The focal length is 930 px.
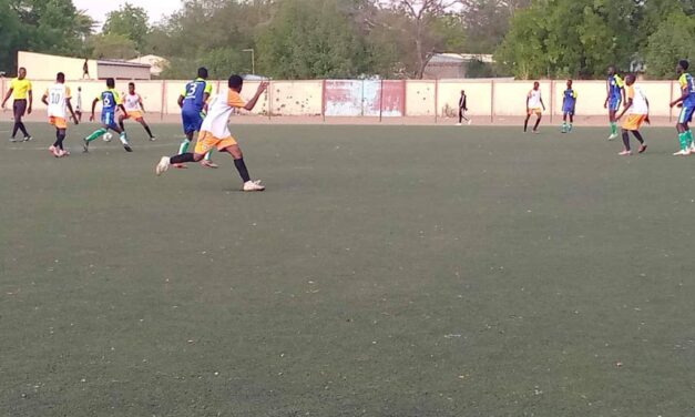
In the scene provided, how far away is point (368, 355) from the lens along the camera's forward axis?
5.35 meters

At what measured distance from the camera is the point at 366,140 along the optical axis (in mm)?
26953

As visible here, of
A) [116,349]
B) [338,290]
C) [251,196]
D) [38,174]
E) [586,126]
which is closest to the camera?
[116,349]

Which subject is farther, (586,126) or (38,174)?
(586,126)

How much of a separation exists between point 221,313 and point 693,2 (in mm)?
56834

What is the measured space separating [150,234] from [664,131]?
26064mm

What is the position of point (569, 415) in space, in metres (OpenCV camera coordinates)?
(1.06, 0.98, 4.42)

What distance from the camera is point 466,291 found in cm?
693

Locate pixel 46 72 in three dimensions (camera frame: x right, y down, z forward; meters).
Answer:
(-21.38, -9.63, 65.81)

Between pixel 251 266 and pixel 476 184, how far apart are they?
6894mm

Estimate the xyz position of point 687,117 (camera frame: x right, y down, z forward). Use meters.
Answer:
(6.87, -1.85, 18.75)

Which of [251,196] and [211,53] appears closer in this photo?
[251,196]

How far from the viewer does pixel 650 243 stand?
8.80 metres

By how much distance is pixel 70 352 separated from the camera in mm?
5398

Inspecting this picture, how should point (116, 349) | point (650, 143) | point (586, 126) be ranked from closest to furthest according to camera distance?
point (116, 349)
point (650, 143)
point (586, 126)

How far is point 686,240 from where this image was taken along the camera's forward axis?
8.98 m

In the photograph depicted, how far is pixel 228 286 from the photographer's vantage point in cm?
707

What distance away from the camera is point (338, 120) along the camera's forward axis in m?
45.9

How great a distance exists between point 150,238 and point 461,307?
387 cm

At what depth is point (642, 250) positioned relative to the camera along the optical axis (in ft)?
27.8

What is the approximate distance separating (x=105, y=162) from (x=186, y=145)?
7.66ft

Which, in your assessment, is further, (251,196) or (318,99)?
(318,99)

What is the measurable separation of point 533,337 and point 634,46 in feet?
180
